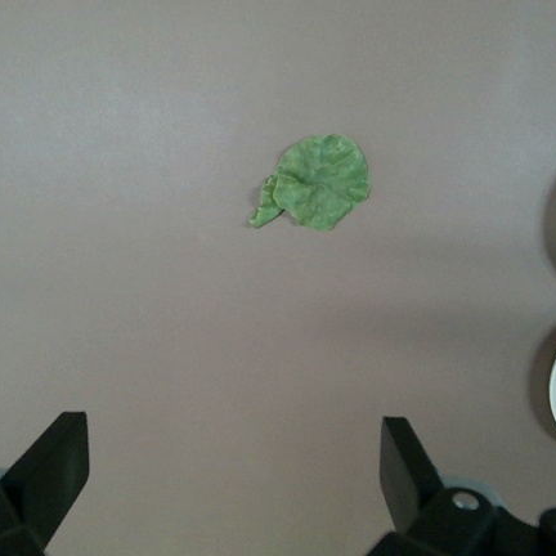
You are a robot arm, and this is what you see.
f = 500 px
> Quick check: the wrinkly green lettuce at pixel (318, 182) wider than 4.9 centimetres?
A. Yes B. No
A
